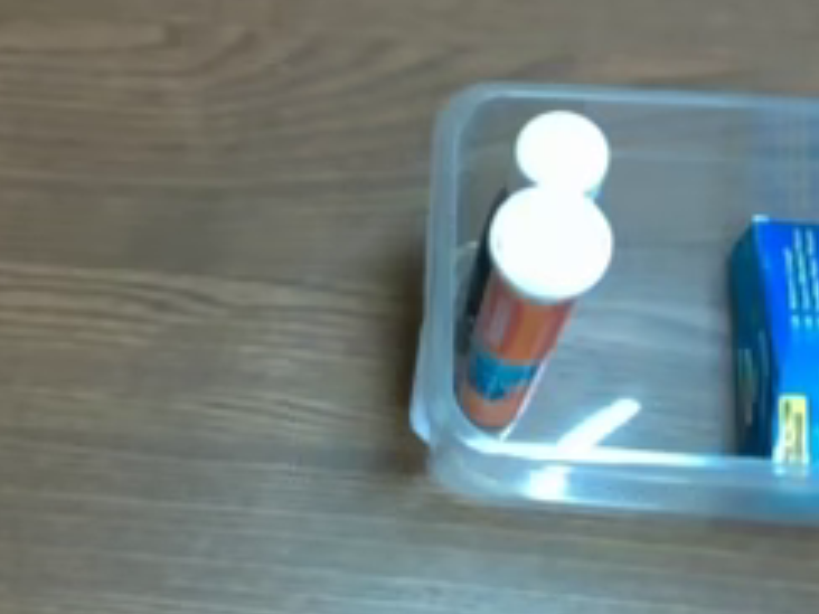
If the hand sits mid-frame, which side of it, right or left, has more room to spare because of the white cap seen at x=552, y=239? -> Left
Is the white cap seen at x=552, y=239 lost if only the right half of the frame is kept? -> No
